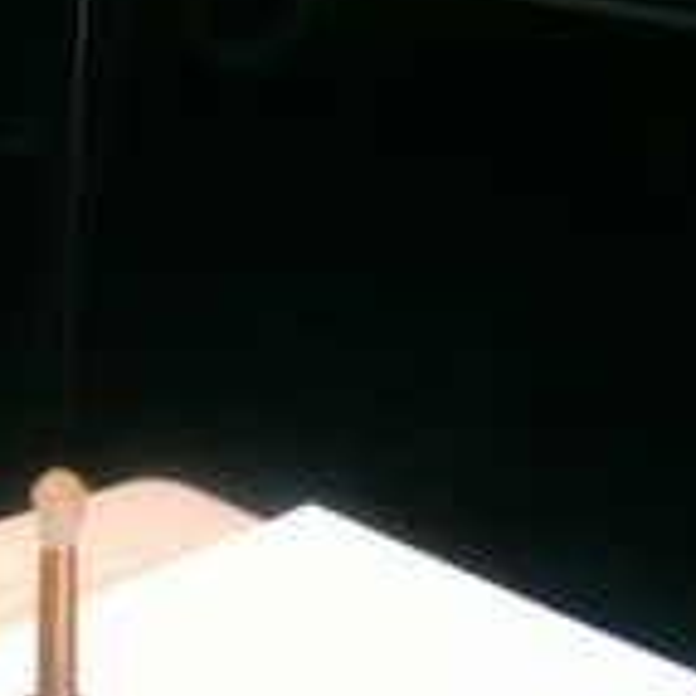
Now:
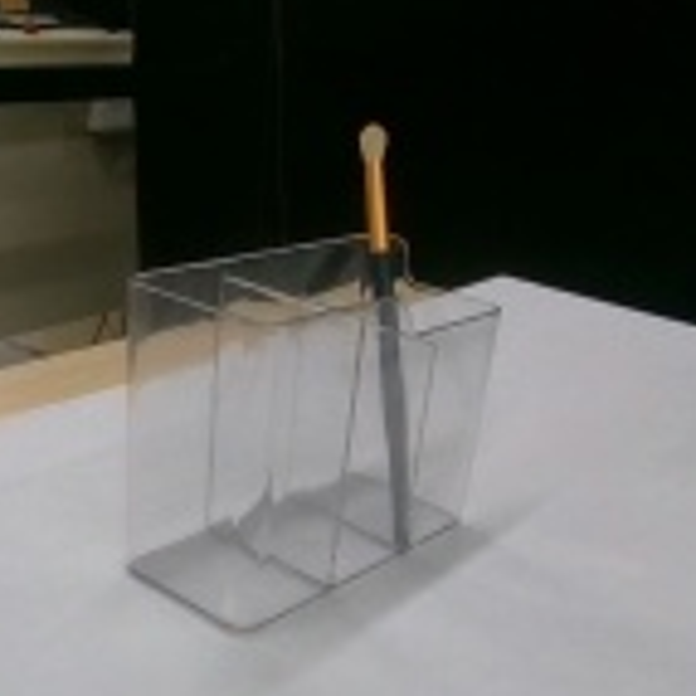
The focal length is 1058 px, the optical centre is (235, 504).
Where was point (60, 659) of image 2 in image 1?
out of view
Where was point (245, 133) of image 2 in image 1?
[30, 230]
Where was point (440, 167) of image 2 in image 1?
[249, 296]
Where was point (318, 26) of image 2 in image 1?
[123, 120]
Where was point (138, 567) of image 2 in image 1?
out of view
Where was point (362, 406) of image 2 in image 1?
out of view
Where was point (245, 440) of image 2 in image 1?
out of view
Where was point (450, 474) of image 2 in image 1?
out of view
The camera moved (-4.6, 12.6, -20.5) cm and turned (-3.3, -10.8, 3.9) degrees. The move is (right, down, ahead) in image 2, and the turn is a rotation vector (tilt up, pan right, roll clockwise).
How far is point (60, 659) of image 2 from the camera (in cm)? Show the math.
In image 1: out of view, so can't triangulate
Depth by eye ≈ 31.2 cm
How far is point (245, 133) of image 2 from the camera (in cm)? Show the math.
In image 1: (30, 230)
Lens distortion: small
Without the rotation = (30, 230) rotated by (3.3, 10.8, -3.9) degrees = (210, 178)
Parallax in y = 178 - 133 = 45 px
Pixels from centre = 178 - 504 = -326 px
Depth = (focal length × move down - pixels from centre × move ahead) / parallax = (1058 × 12.6 - (-326) × (-20.5)) / 45 = (13330.8 - 6683) / 45 = 6647.8 / 45 = 147.7 cm
